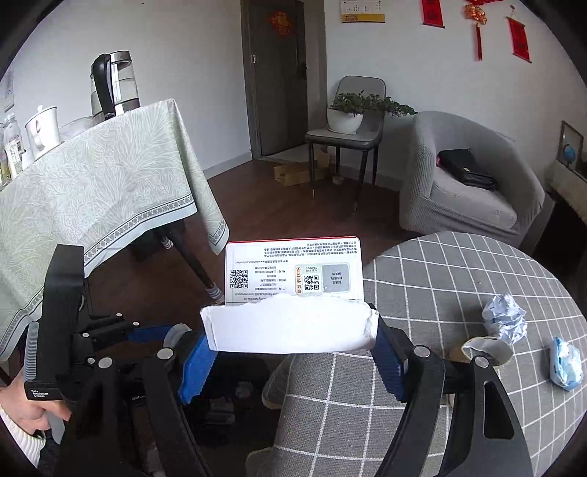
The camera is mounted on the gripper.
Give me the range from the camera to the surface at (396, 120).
approx. 1211 millimetres

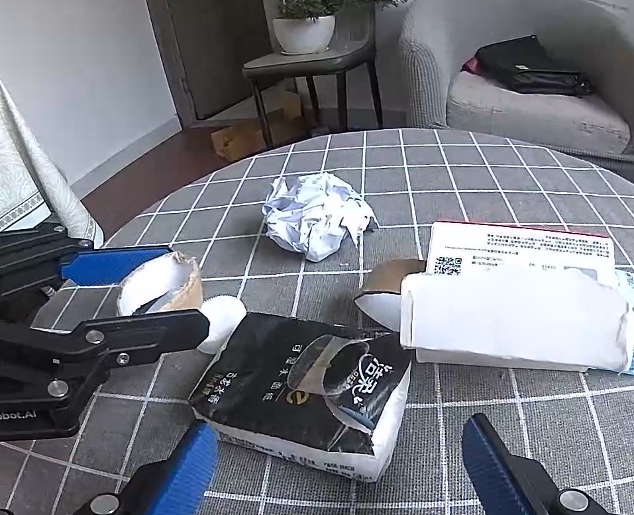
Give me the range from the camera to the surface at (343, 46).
approx. 1320 millimetres

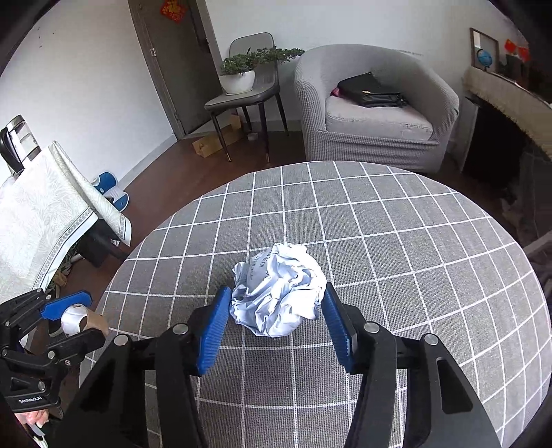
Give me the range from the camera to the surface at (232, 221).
approx. 207 millimetres

